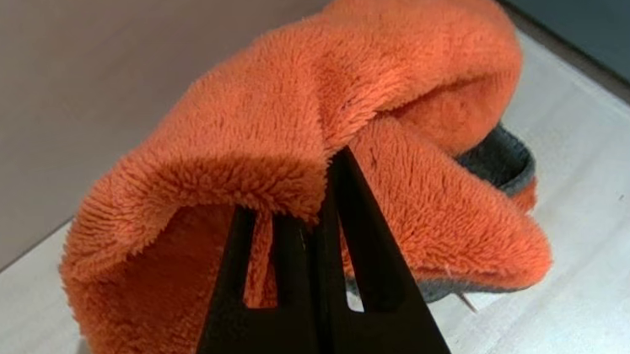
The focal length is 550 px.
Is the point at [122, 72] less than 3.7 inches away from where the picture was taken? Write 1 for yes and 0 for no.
0
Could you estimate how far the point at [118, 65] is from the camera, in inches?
Roughly 6.6 inches from the viewpoint.
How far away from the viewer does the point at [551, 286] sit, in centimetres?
18.2 centimetres from the camera.
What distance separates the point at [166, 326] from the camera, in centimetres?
That's 12.5 centimetres.
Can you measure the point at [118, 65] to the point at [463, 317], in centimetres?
My estimate is 13.6 centimetres.
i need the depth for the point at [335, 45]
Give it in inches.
Roughly 5.0 inches.
